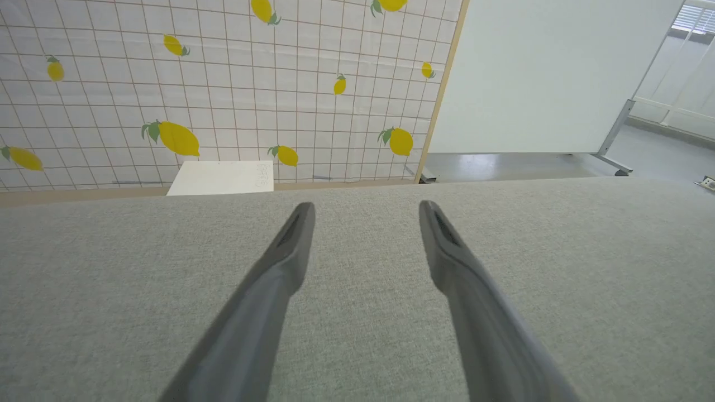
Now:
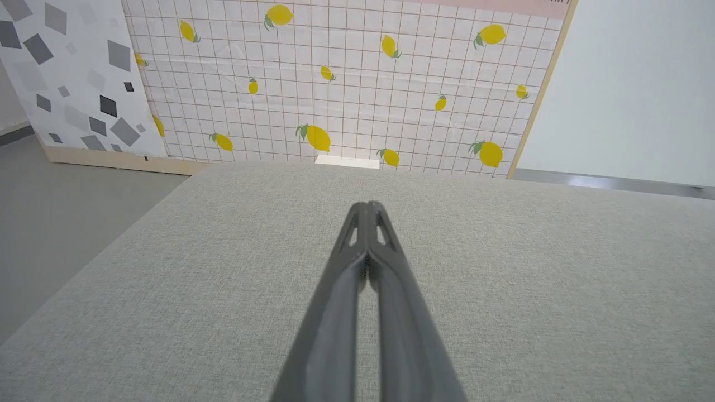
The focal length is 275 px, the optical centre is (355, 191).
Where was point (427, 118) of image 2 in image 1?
[325, 104]
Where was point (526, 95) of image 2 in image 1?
[432, 73]
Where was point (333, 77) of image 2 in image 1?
[185, 51]
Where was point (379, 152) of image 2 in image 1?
[270, 150]
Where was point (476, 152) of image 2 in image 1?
[385, 141]
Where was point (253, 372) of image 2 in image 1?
out of view
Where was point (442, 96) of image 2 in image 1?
[341, 76]
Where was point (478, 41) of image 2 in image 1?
[376, 7]
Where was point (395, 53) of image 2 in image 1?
[273, 18]
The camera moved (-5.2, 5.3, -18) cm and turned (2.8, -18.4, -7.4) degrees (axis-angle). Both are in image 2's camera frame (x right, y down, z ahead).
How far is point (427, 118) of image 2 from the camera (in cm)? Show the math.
In image 1: (325, 104)
Lens distortion: small
Corrected for the turn = (325, 104) rotated by (-2.8, 18.4, 7.4) degrees = (425, 119)
Parallax in x = 425 - 427 = -2 px, too small to triangulate
Depth by eye ≈ 89.0 cm
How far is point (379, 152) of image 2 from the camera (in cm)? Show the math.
In image 1: (270, 150)
Lens distortion: small
Corrected for the turn = (270, 150) rotated by (-2.8, 18.4, 7.4) degrees = (366, 161)
Parallax in x = 366 - 379 = -13 px
Pixels from centre = 366 - 355 = 11 px
Depth = (focal length * move right - pixels from centre * move ahead) / parallax = (275 * (-5.2) - 11 * (-18)) / (-13) = (-1430 - (-198)) / (-13) = -1232 / (-13) = 94.8 cm
